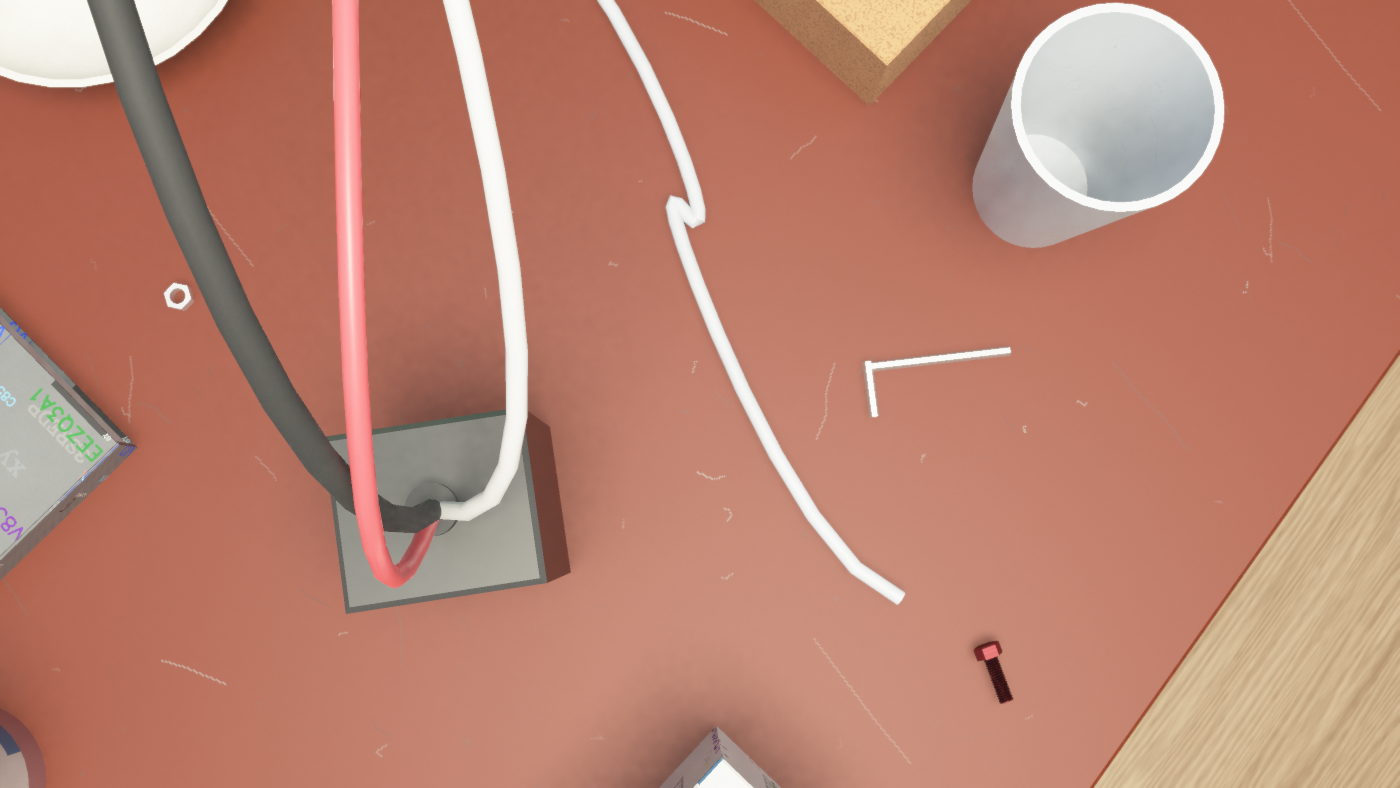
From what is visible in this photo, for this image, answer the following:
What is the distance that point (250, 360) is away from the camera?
0.280 metres

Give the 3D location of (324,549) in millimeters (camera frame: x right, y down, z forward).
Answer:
(-150, 62, 563)

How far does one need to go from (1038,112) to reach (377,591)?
0.309 meters

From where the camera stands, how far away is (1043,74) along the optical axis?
51.1 centimetres

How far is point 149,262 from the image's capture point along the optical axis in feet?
1.880

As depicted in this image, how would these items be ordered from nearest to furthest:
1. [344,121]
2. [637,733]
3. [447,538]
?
[344,121], [447,538], [637,733]

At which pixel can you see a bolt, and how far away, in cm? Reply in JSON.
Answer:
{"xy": [994, 669], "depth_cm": 55.5}

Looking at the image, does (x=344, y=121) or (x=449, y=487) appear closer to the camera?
(x=344, y=121)

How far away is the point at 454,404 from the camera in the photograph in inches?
22.41

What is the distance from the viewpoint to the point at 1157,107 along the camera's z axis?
0.505 meters

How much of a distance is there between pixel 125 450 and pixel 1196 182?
44.5 cm

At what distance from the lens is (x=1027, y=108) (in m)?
0.544

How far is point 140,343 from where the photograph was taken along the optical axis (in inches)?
22.44

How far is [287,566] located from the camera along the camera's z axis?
1.846 feet

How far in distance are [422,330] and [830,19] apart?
0.202 meters

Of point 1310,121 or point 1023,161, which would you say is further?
point 1310,121

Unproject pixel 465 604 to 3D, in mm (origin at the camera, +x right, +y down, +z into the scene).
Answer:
(-93, 84, 562)

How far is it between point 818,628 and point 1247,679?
106.2cm
